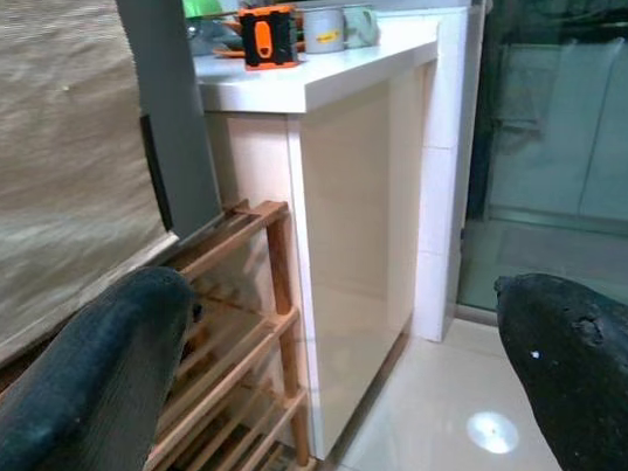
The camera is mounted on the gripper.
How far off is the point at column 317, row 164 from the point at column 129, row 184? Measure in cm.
They're about 29.7cm apart.
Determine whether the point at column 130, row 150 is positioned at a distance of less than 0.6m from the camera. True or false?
True
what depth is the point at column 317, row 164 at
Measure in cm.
I'd estimate 66.9cm.
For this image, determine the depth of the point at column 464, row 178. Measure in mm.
1130mm.
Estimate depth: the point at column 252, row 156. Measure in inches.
It's roughly 26.4in from the lens.
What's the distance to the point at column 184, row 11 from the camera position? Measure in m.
Somewhere near 0.477m.
